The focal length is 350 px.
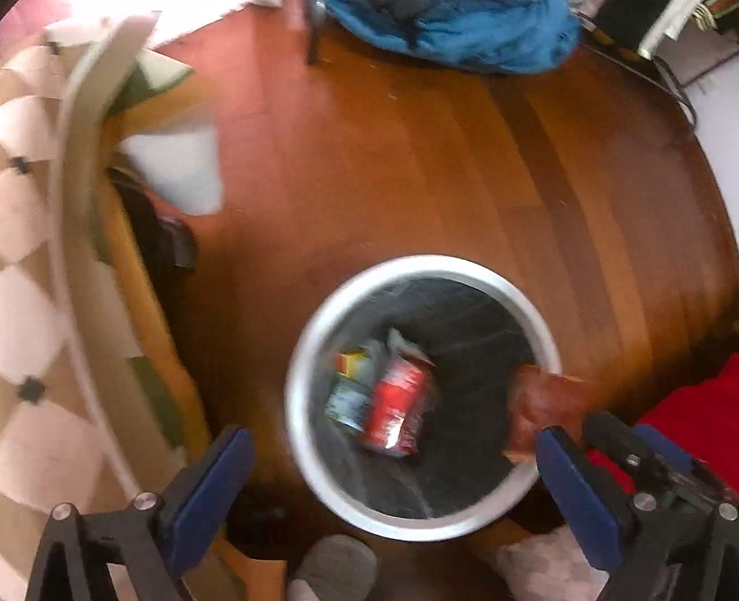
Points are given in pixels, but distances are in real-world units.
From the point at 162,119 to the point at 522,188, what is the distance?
645 mm

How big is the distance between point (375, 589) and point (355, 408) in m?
0.390

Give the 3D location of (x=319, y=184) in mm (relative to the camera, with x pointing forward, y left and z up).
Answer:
(565, 86, 197)

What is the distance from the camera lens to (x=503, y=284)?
0.981ft

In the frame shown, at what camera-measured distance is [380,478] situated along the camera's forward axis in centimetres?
33.4

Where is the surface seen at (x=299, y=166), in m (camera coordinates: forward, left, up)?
(0.562, 0.124, 0.232)

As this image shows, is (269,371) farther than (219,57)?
No

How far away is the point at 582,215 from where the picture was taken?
0.671 m

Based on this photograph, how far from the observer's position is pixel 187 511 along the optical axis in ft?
0.222

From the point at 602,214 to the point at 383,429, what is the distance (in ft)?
2.362

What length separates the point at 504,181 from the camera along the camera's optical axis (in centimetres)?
63.7

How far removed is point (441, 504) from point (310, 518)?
1.000ft

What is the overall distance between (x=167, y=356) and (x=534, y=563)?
0.459m

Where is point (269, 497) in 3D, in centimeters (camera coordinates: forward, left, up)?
(47.8, 16.8, -31.2)

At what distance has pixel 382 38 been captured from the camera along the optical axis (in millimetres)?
537

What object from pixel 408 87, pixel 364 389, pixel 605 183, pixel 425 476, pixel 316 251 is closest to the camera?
pixel 425 476

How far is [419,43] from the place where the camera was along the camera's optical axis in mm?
534

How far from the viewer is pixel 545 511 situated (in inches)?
21.61

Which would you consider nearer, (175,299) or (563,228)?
(175,299)

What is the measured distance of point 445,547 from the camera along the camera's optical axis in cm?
51.2

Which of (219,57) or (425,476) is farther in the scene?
(219,57)

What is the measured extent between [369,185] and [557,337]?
1.507 feet

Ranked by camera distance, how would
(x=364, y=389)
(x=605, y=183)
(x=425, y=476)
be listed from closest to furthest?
(x=425, y=476) < (x=364, y=389) < (x=605, y=183)
